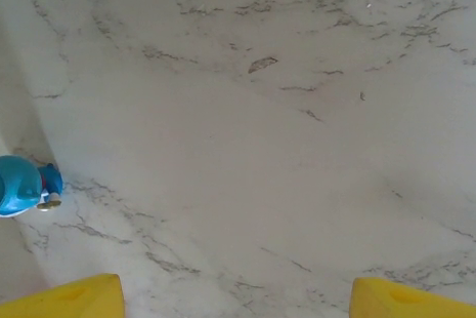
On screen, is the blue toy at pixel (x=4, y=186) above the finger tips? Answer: Yes.
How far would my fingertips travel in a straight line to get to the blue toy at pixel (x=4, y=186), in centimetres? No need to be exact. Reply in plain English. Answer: Right now, the blue toy at pixel (x=4, y=186) is 13 centimetres from the gripper tips.
